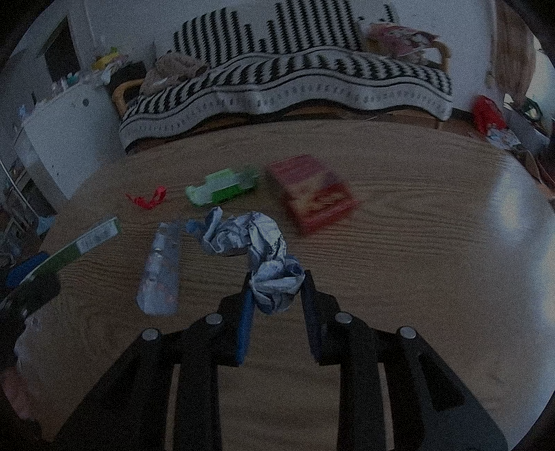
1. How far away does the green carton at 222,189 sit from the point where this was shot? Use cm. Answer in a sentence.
In this image, the depth of the green carton at 222,189 is roughly 22.0 centimeters.
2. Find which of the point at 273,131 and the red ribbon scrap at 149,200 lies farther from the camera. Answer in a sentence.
As for the point at 273,131 and the red ribbon scrap at 149,200, the farther away is the point at 273,131.
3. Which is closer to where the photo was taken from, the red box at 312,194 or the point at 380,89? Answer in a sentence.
Of the point at 380,89 and the red box at 312,194, the one nearer the lens is the red box at 312,194.
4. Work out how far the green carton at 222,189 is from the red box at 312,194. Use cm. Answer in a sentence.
A string stretched from the green carton at 222,189 to the red box at 312,194 would measure 9.6 centimeters.
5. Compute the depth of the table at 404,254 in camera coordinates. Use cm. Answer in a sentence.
The z-distance from the camera to the table at 404,254 is 16.6 centimeters.
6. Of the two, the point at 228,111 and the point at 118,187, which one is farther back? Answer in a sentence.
Of the two, the point at 228,111 and the point at 118,187, the farther is the point at 228,111.
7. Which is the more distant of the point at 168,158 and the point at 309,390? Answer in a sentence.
Depth comparison of the point at 168,158 and the point at 309,390: the farther is the point at 168,158.
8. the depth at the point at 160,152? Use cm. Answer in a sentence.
Seen from the camera, the point at 160,152 lies at a depth of 38.2 centimeters.
